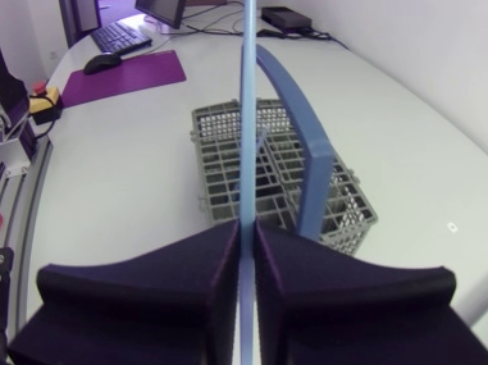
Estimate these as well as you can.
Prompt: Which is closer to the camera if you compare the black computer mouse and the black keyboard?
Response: The black computer mouse.

